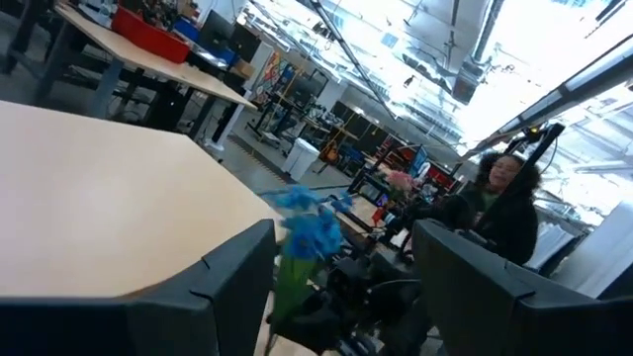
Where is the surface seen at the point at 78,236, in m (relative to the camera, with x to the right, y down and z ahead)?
(-0.469, 0.110, 0.619)

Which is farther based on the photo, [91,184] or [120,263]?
[91,184]

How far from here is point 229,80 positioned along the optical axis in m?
4.587

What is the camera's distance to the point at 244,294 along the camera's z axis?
0.073m

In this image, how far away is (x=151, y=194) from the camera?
899 millimetres

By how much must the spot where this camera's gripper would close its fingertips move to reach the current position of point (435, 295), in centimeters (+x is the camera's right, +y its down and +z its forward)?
(2.3, 1.3, -2.0)

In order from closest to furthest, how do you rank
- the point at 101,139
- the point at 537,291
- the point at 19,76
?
the point at 537,291 < the point at 101,139 < the point at 19,76

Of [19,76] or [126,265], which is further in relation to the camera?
[19,76]

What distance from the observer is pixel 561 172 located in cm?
446.5

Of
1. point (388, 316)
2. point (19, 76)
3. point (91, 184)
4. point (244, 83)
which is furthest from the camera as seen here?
point (244, 83)

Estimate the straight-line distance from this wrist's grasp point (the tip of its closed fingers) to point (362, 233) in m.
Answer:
1.723

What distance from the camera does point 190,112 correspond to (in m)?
3.805

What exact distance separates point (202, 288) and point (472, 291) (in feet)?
0.192

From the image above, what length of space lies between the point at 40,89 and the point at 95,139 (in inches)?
100.17

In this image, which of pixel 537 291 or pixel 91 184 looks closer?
pixel 537 291

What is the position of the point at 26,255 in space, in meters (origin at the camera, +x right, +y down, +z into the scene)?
(-0.482, 0.124, 0.523)

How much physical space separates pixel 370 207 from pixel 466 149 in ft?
11.116

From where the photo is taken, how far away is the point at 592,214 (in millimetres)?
4315

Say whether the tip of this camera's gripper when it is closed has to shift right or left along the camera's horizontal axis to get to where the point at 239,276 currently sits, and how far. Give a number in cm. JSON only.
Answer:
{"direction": "left", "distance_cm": 2.7}

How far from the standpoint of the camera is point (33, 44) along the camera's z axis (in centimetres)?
305.2

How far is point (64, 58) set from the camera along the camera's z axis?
2.711 meters

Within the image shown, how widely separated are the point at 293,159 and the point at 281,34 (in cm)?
215.5

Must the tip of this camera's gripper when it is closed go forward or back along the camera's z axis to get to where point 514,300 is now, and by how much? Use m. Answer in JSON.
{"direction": "back", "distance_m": 0.050}

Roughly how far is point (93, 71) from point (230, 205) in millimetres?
2854

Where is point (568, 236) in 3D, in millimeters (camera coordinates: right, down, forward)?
(3414, 771, 4330)

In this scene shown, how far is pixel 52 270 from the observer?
0.528m

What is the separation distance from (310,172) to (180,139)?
13.913 ft
